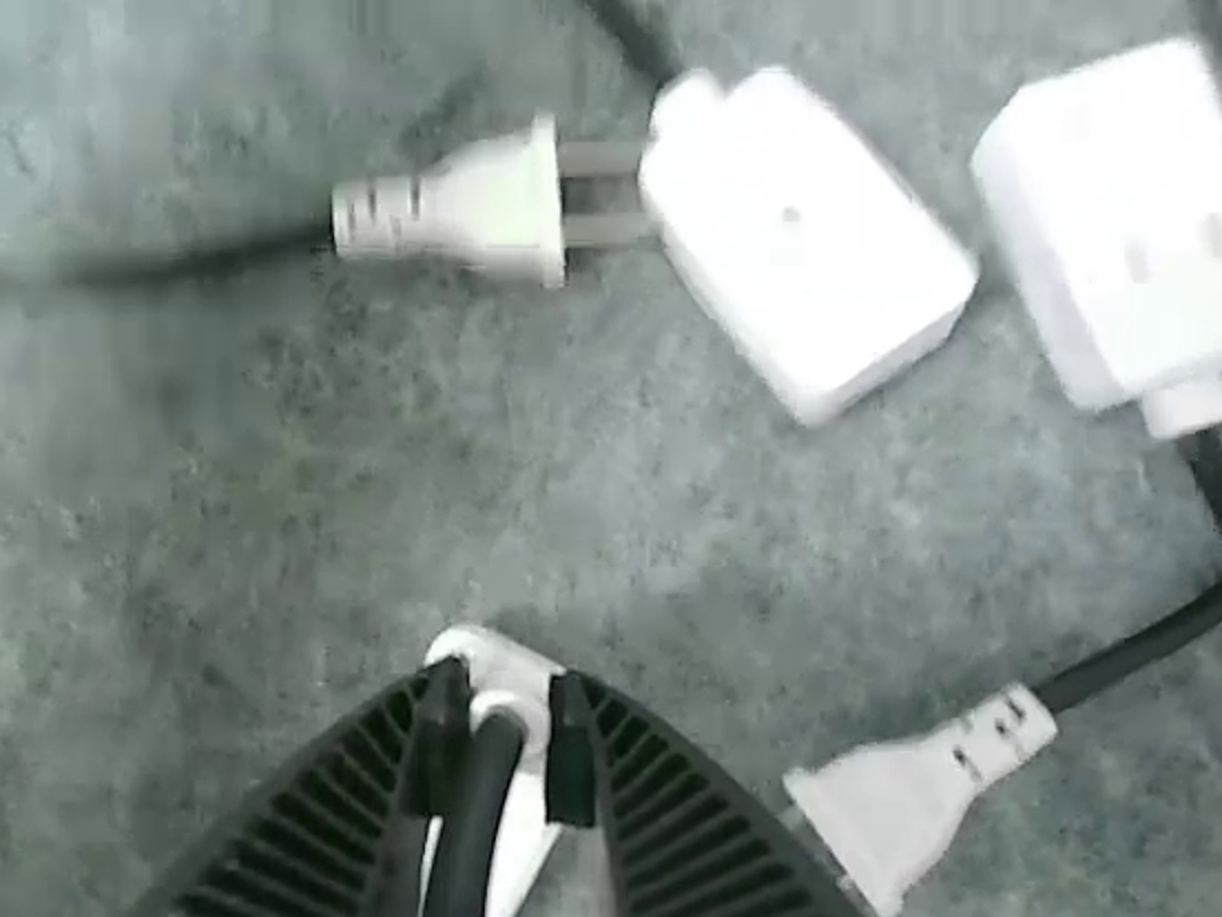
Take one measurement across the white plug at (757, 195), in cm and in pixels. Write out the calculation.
Real size ~ 5.8 cm
Endpoints: (666, 93), (908, 364)
Apparent size = sqrt((908 - 666)**2 + (364 - 93)**2) = 363 px
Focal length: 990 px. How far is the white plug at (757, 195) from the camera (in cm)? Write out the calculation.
Distance = focal length * real size / apparent size = 990 * 5.8 / 363 = 15.8 cm
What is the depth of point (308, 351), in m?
0.17
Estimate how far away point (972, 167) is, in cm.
16.9
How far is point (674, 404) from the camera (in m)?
0.17
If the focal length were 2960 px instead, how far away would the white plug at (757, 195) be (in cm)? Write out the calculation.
Distance = focal length * real size / apparent size = 2960 * 5.8 / 363 = 47.3 cm
